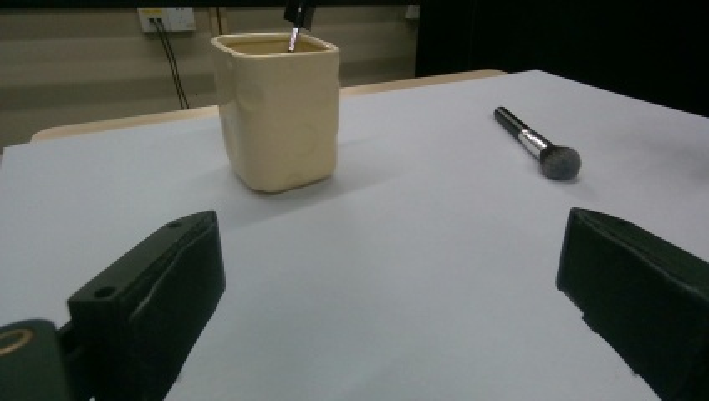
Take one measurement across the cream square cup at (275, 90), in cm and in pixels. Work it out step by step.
Actual size ≈ 13.4 cm
Edge pixels: (275, 34), (275, 191)
Size in pixels = 191 - 34 = 157 px
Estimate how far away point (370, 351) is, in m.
0.184
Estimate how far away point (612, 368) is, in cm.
18.3
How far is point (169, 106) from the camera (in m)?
1.381
